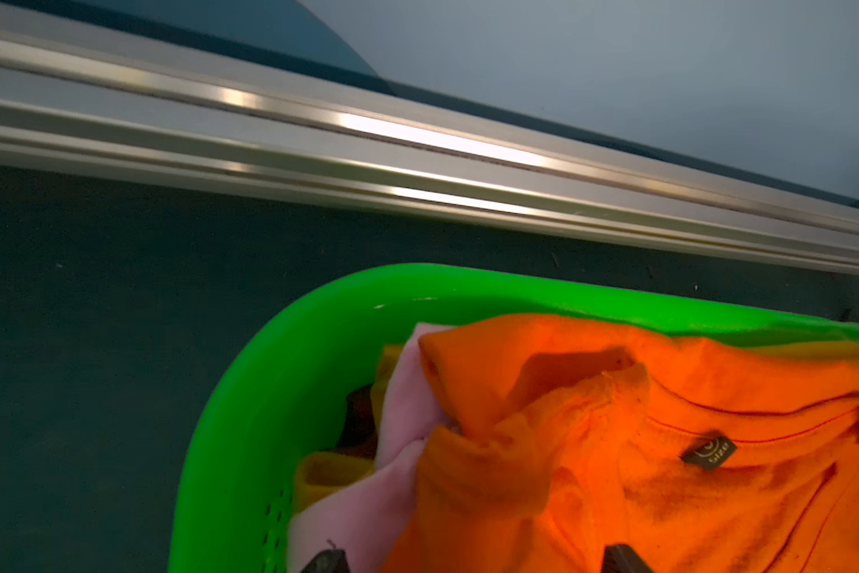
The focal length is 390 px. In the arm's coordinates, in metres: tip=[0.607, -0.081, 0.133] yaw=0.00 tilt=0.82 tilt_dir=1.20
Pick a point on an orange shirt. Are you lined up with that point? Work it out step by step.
Orange shirt: pixel (680, 496)
Spot straight below the gripper: (398, 483)
Gap right in the picture: about 0.114 m
Gap up in the picture: about -0.003 m
Picture right, in the arm's axes = (cos(yaw), sin(yaw)) = (cos(0.00), sin(0.00)) = (1.000, 0.000)
Picture up, in the arm's axes = (-sin(yaw), cos(yaw)) = (0.000, 1.000)
Move = gap right * picture right + gap up * picture up = 0.114 * (1.000, 0.000) + (-0.003) * (0.000, 1.000) = (0.114, -0.003) m
Goal = tip + move = (0.607, -0.081) + (0.114, -0.003) = (0.721, -0.084) m
Length of the move = sqrt(0.114^2 + (-0.003)^2) = 0.114 m
Lined up (within 0.02 m)? 0.114 >= 0.02, so no
